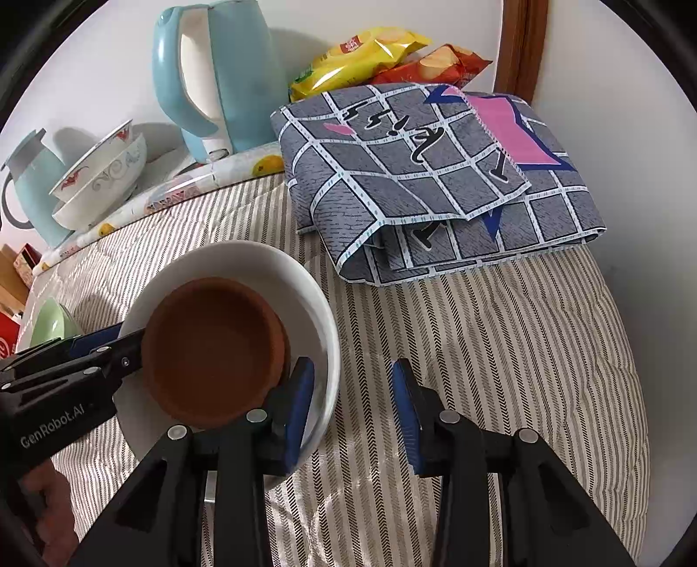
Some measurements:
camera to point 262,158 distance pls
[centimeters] 22.2 cm.
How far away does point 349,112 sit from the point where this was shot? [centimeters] 18.3 cm.
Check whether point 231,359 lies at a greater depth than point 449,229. No.
